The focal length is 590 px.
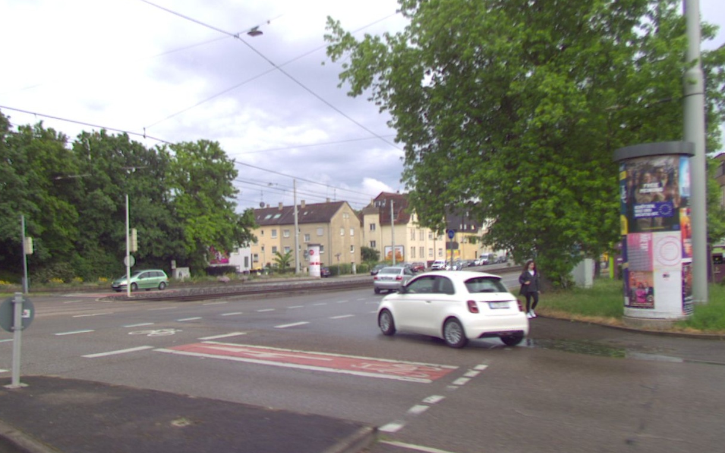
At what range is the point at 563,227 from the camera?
1900 centimetres

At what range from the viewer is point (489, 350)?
37.2ft

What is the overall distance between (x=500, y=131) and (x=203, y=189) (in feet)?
133

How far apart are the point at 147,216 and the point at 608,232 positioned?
129ft

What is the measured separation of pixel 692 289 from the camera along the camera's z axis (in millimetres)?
14331

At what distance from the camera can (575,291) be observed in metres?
20.0

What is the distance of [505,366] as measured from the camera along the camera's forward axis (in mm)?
9727

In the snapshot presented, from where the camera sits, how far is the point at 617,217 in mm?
18155

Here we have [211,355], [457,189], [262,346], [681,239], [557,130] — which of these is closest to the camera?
[211,355]

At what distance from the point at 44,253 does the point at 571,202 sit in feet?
117

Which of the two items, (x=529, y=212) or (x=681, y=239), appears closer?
(x=681, y=239)

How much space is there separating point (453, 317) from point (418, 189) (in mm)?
9469

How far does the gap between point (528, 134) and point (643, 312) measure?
280 inches

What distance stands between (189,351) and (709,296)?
43.0 feet

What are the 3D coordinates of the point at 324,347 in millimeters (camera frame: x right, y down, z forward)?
(-763, 2305, 11517)

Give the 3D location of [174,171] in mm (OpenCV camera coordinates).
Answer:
(-18726, -5388, 57439)

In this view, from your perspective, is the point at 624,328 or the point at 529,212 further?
the point at 529,212

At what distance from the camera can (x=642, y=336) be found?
1409 cm

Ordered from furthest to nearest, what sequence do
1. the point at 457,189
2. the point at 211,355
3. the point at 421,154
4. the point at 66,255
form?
the point at 66,255 > the point at 421,154 > the point at 457,189 > the point at 211,355

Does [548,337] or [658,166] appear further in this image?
[658,166]

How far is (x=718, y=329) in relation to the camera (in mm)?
13469

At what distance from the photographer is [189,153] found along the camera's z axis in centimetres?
5552

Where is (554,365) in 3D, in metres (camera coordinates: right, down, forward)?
(3.07, 2.22, 10.09)
